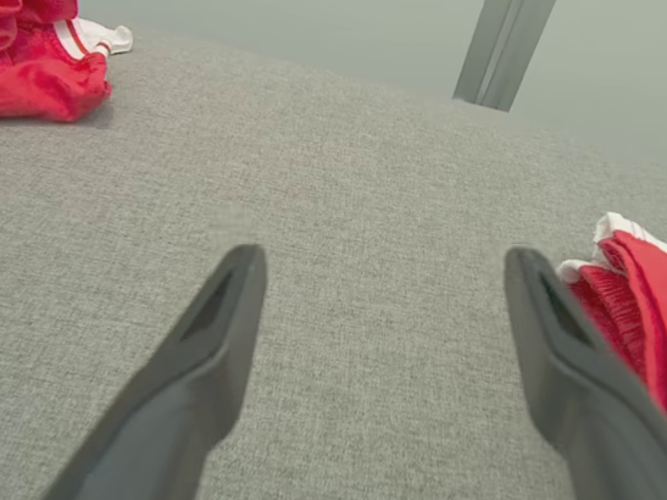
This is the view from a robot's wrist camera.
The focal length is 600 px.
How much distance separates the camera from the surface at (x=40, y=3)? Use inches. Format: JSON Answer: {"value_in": 13.9}
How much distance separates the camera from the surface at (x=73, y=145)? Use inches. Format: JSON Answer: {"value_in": 11.7}
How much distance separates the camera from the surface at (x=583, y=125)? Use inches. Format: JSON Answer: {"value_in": 30.7}
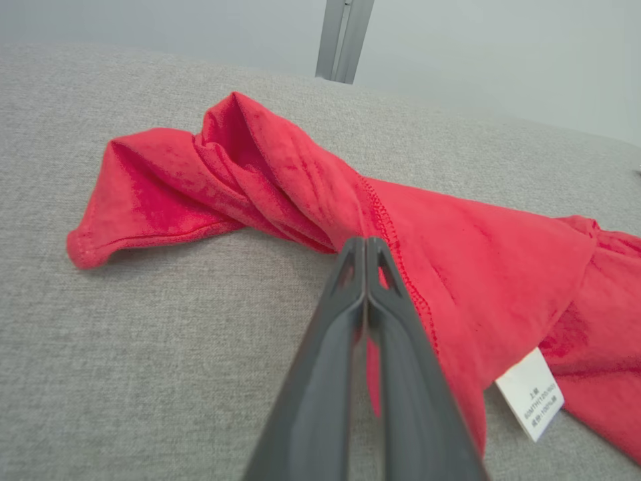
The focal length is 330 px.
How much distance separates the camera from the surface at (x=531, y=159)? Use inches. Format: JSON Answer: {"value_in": 12.0}
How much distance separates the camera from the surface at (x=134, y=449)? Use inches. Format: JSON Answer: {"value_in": 4.7}
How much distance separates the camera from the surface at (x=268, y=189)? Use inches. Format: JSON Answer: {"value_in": 6.3}
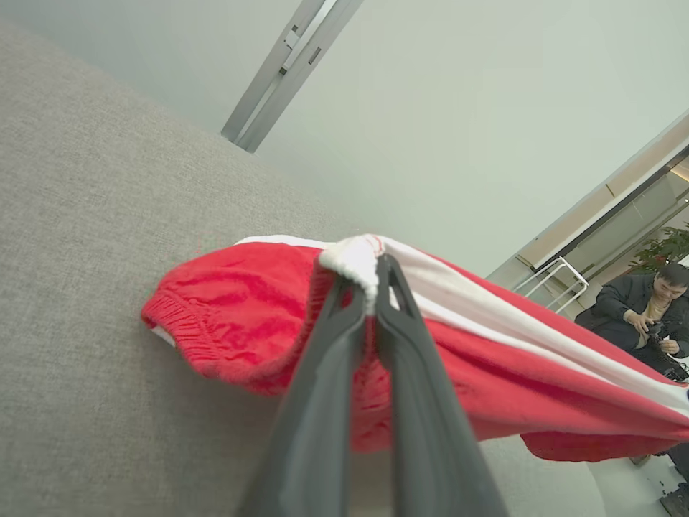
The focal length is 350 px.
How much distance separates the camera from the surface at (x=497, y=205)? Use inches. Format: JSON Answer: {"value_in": 41.8}
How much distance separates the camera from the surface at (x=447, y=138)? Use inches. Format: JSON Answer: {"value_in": 34.1}
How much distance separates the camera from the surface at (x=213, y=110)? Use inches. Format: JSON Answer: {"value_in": 28.1}
